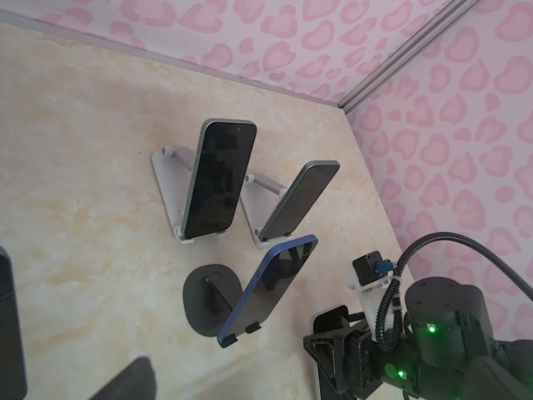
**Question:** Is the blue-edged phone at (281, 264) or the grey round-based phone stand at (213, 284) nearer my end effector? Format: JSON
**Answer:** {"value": "blue-edged phone"}

